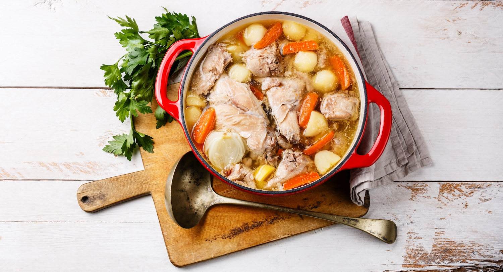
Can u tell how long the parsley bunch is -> Best guess, 22.7 cm.
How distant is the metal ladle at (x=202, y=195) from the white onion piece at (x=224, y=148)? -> Roughly 10.3 cm.
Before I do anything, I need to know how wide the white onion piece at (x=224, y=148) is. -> Just about 5.5 cm.
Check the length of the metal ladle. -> Somewhere around 34.8 cm.
